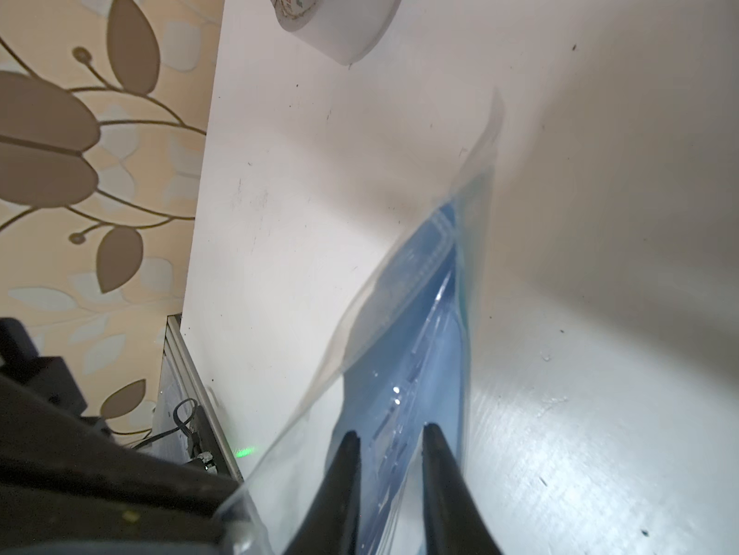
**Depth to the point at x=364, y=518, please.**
185 mm

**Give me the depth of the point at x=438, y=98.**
170 mm

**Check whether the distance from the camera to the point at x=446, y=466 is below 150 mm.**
yep

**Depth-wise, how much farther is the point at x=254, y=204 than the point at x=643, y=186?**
243 mm

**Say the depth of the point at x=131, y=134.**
479 mm

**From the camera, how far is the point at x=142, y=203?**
523 mm

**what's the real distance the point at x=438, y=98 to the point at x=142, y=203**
539 mm

